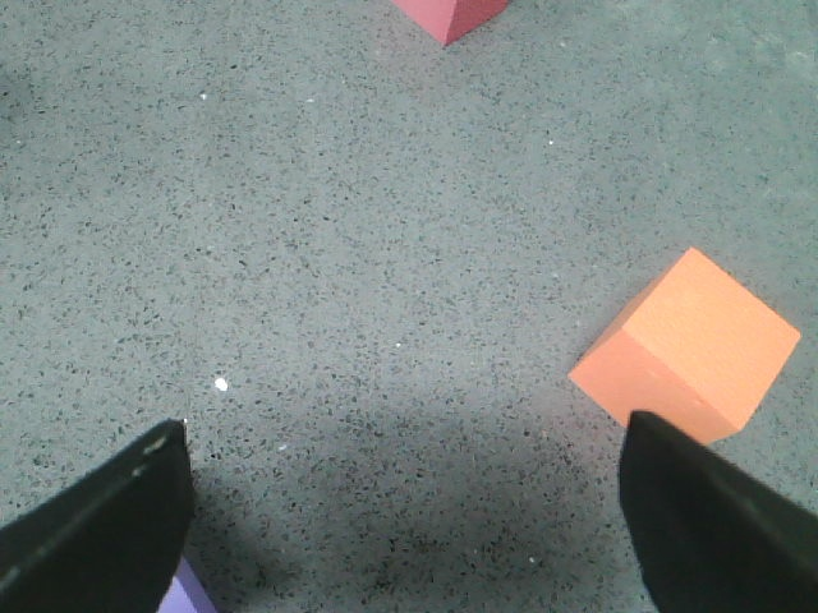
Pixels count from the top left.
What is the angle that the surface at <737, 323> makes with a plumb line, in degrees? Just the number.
89
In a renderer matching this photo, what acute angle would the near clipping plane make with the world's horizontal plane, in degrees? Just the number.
27
